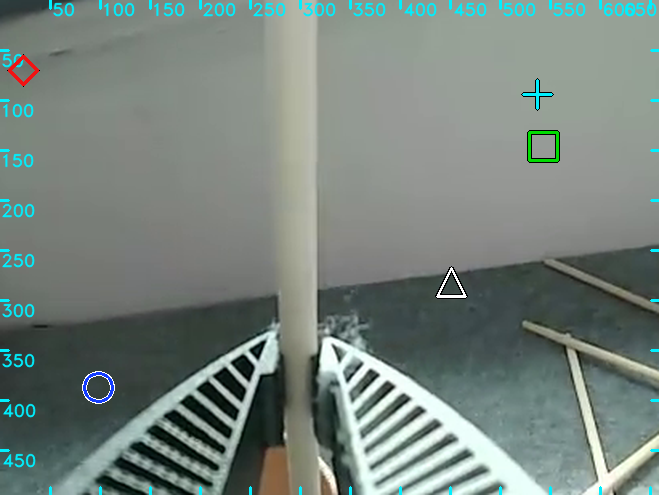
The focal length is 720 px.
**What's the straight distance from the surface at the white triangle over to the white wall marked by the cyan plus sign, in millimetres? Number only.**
150

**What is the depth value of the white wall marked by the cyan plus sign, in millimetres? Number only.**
454

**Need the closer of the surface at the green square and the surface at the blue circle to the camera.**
surface at the green square

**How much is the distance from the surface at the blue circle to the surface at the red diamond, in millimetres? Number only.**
237

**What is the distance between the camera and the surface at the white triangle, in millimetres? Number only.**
532

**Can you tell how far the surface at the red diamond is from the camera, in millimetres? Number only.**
482

